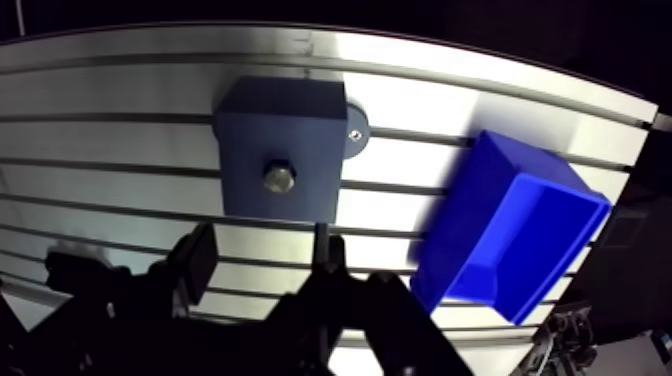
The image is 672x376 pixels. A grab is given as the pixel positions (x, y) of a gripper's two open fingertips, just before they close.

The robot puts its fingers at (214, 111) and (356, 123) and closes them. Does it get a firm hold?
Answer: Yes

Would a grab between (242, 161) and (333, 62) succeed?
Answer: No

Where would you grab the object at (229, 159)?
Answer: [[216, 142], [351, 165]]

